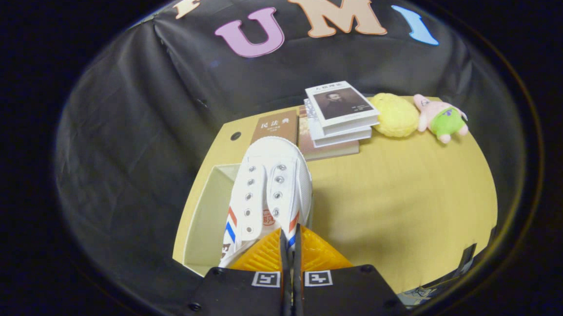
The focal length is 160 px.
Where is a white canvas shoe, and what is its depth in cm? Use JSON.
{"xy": [270, 206], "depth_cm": 14.2}
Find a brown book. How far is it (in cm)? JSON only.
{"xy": [276, 124], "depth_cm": 58.1}
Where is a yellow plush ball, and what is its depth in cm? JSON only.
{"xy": [397, 118], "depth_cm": 36.3}
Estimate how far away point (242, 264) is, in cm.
8.1
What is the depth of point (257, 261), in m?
0.086
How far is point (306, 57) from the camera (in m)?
0.555
